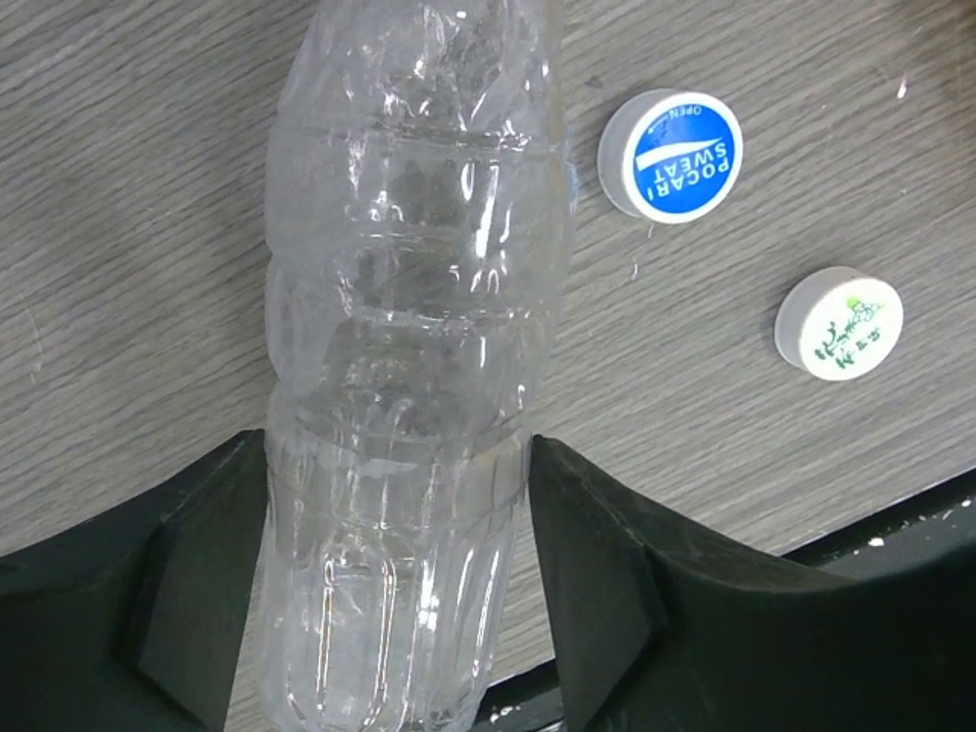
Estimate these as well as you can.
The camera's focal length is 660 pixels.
<question>In the wrist camera image, does the squarish bottle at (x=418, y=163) need to be moved right or left to be at the white cap at (x=841, y=319)? Format: JSON</question>
<answer>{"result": "right"}</answer>
<question>Which direction in the image, down or up, should the squarish bottle be moved toward the white cap at (x=841, y=319)? Format: JSON</question>
<answer>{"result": "down"}</answer>
<question>Against the squarish bottle as a reference, what is the depth of the white cap at (x=841, y=319) relative to the camera? Answer farther or closer. Format: JSON</question>
<answer>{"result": "farther"}</answer>
